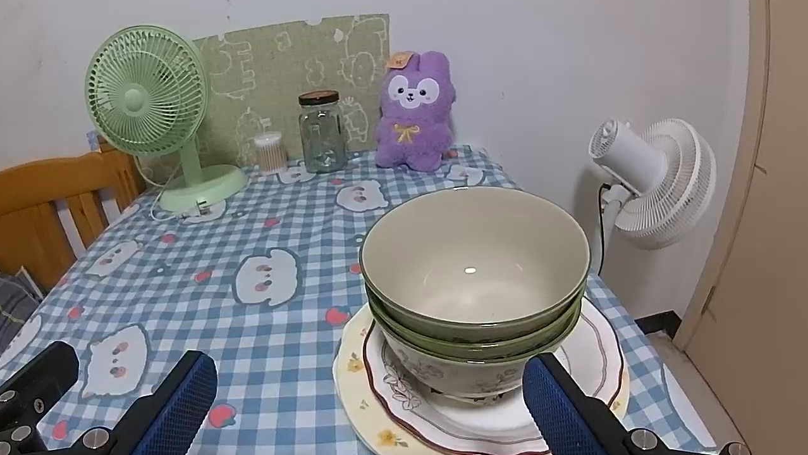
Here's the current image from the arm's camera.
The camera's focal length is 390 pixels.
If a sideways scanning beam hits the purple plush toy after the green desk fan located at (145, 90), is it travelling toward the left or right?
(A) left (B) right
B
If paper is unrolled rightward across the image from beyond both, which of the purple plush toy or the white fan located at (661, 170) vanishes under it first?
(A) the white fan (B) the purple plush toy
B
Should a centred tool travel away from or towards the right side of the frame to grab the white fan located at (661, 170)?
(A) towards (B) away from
A
